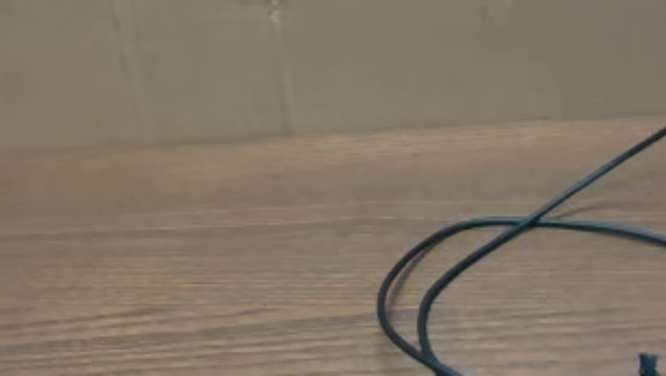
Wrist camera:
- What depth would a depth sensor at the camera report for the point at (520, 243)? Report lengths in centimeters. Number only.
= 45.6
- What depth would a depth sensor at the camera report for the point at (603, 285)? Report lengths in centimeters. Number only.
= 41.0
- What depth would a depth sensor at the camera report for the point at (656, 355)? Report lengths in centimeters. Number only.
= 35.7
- What depth would a depth sensor at the camera report for the point at (156, 326)? Report lengths in centimeters. Number only.
= 42.5
